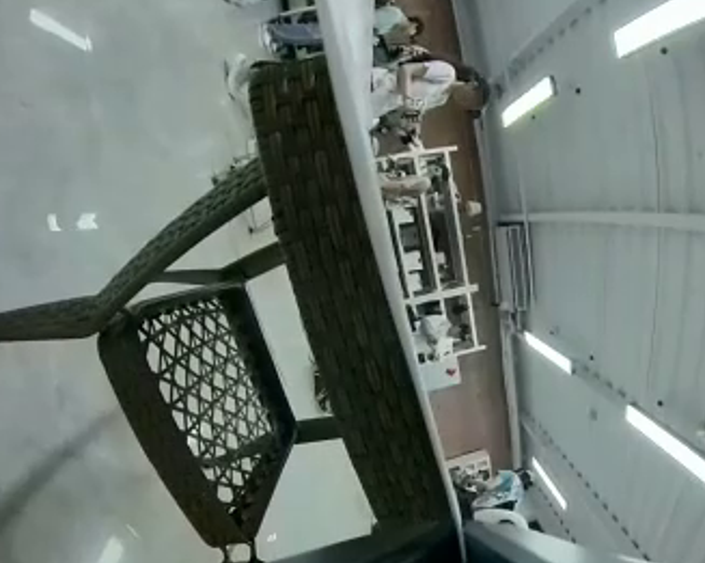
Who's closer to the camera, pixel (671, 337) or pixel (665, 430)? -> pixel (665, 430)
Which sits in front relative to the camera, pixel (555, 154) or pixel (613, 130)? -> pixel (613, 130)
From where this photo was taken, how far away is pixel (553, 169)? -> 3.23 meters
